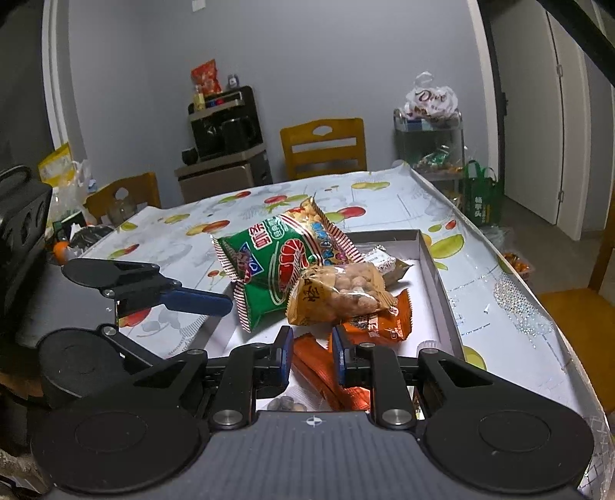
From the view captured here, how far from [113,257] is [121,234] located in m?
0.15

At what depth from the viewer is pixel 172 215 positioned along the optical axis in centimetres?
75.1

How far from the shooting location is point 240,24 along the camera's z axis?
1179 mm

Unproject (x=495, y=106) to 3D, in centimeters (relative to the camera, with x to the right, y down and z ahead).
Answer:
(105.5, -91.6, 123.5)

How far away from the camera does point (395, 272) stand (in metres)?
0.28

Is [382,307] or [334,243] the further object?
[334,243]

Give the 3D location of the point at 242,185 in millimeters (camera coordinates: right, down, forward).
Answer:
(-334, -365, 1285)

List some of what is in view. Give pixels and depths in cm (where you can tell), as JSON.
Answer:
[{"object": "clear jelly cup", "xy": [427, 344]}, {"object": "long orange bar", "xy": [327, 380], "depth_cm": 16.6}]

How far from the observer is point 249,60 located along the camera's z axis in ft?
4.25

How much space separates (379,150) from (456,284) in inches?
55.11

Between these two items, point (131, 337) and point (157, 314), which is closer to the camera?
point (131, 337)

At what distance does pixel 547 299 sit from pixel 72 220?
142.8 centimetres

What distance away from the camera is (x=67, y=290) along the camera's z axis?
0.12 meters

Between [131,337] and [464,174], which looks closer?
[131,337]

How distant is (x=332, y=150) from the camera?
137.0 cm

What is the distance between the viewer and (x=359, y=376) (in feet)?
0.30

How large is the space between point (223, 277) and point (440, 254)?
0.917ft

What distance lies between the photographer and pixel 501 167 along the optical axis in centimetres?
229.8
